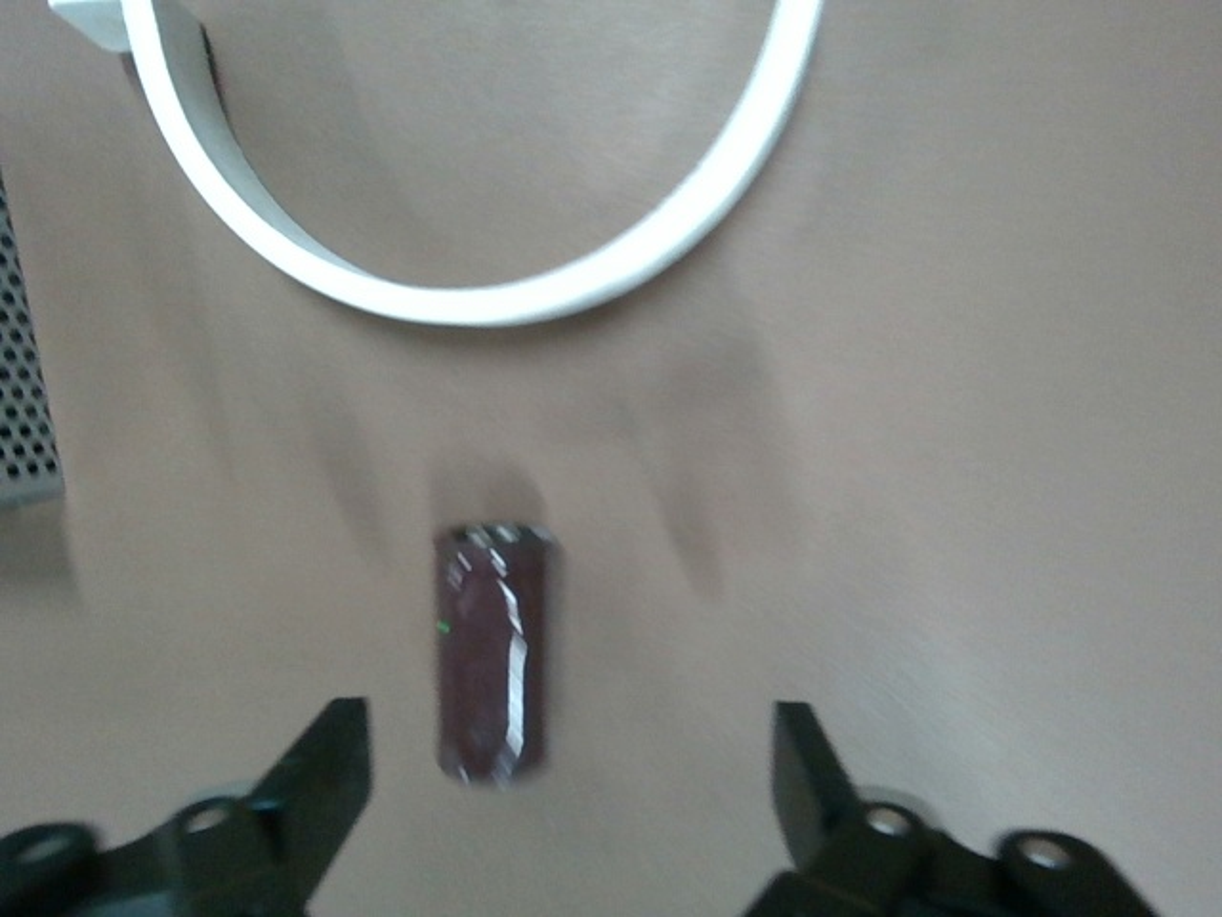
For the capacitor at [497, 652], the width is 2.7 centimeters.
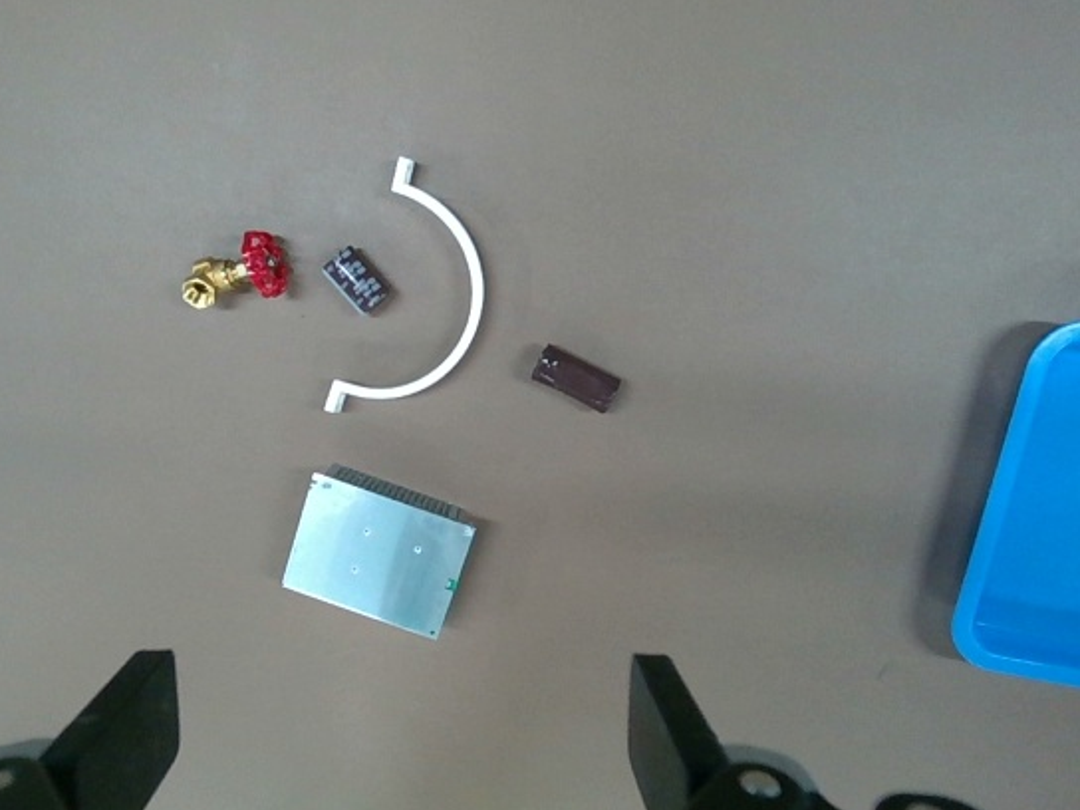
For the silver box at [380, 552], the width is 13.3 centimeters.
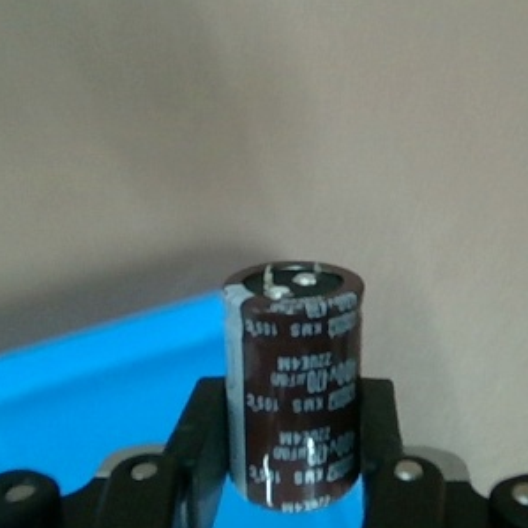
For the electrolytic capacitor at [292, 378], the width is 2.8 centimeters.
